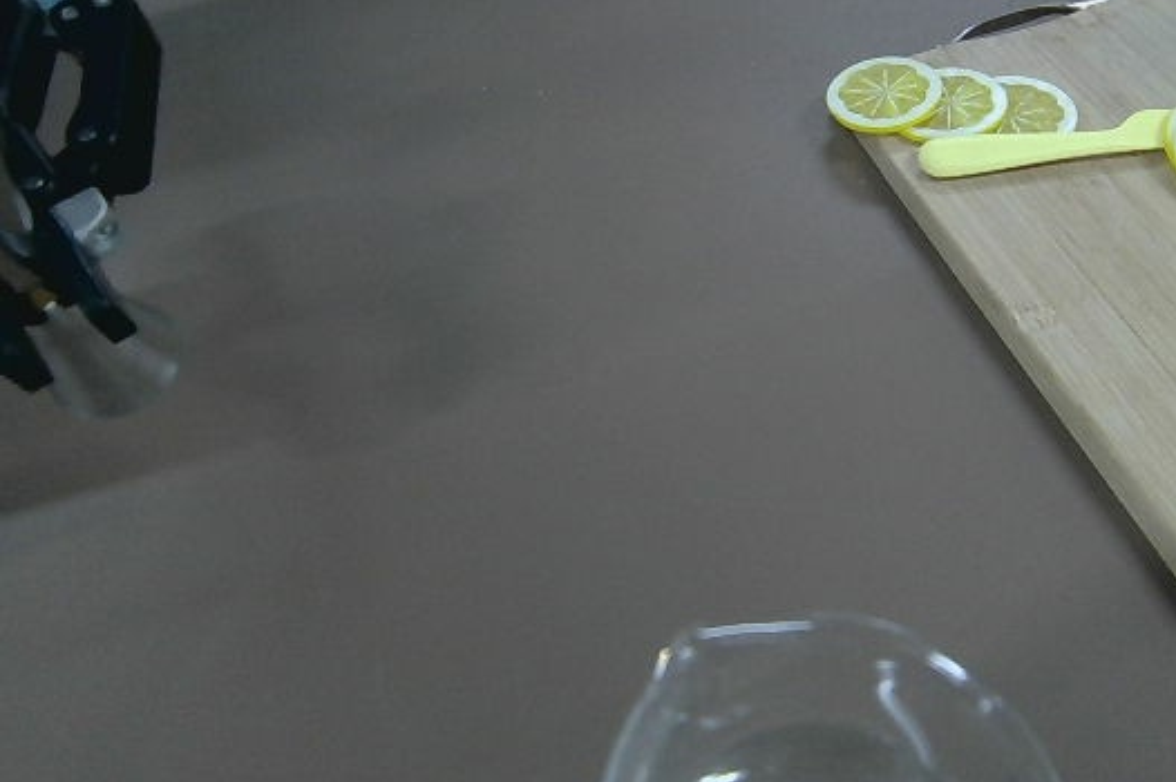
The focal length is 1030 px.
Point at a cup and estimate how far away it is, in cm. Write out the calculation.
Location: (821, 718)
Edge pixels: (629, 717), (1020, 717)
Span in the image = 1020 - 629 = 391 px
Physical span ≈ 12.8 cm
Depth = focal length · physical span / span in the image = 1030 · 12.8 / 391 = 33.7 cm
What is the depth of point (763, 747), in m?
0.32
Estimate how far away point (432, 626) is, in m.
0.37
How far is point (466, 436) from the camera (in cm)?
42.6
